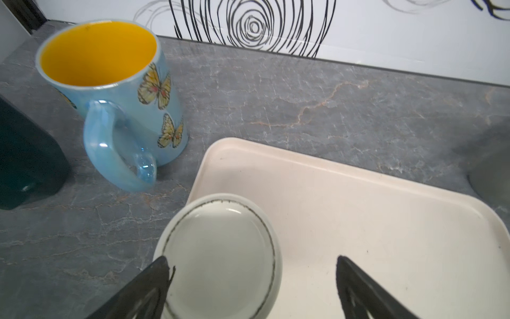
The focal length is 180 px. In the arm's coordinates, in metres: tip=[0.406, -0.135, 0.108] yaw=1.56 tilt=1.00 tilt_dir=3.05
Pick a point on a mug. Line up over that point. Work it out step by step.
Mug: at (101, 61)
Going straight down, the gripper lands at: (248, 266)
Gap right in the picture ≈ -0.143 m
Gap up in the picture ≈ 0.160 m
Picture right, in the arm's axes = (cos(yaw), sin(yaw)) = (cos(1.56), sin(1.56)) = (0.011, 1.000)
Picture up, in the arm's axes = (-sin(yaw), cos(yaw)) = (-1.000, 0.011)
Move = gap right * picture right + gap up * picture up = -0.143 * (0.011, 1.000) + 0.160 * (-1.000, 0.011) = (-0.162, -0.141) m
Target = tip + move = (0.406, -0.135) + (-0.162, -0.141) = (0.244, -0.276) m
Distance to move = sqrt((-0.162)^2 + (-0.141)^2) = 0.215 m
Lined up before the move (within 0.02 m)? 0.215 >= 0.02, so no
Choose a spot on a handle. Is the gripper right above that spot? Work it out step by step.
Handle: at (105, 121)
Going straight down, the gripper lands at: (248, 266)
Gap right in the picture ≈ -0.104 m
Gap up in the picture ≈ 0.084 m
Picture right, in the arm's axes = (cos(yaw), sin(yaw)) = (cos(1.56), sin(1.56)) = (0.011, 1.000)
Picture up, in the arm's axes = (-sin(yaw), cos(yaw)) = (-1.000, 0.011)
Move = gap right * picture right + gap up * picture up = -0.104 * (0.011, 1.000) + 0.084 * (-1.000, 0.011) = (-0.085, -0.103) m
Target = tip + move = (0.406, -0.135) + (-0.085, -0.103) = (0.321, -0.238) m
Distance to move = sqrt((-0.085)^2 + (-0.103)^2) = 0.134 m
Lined up (within 0.02 m)? 0.134 >= 0.02, so no
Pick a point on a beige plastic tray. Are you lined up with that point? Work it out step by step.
Beige plastic tray: at (427, 239)
Going straight down, the gripper lands at: (248, 266)
Gap right in the picture ≈ 0.225 m
Gap up in the picture ≈ 0.029 m
Picture right, in the arm's axes = (cos(yaw), sin(yaw)) = (cos(1.56), sin(1.56)) = (0.011, 1.000)
Picture up, in the arm's axes = (-sin(yaw), cos(yaw)) = (-1.000, 0.011)
Move = gap right * picture right + gap up * picture up = 0.225 * (0.011, 1.000) + 0.029 * (-1.000, 0.011) = (-0.027, 0.225) m
Target = tip + move = (0.406, -0.135) + (-0.027, 0.225) = (0.379, 0.090) m
Distance to move = sqrt((-0.027)^2 + 0.225^2) = 0.227 m
Lined up (within 0.02 m)? 0.227 >= 0.02, so no
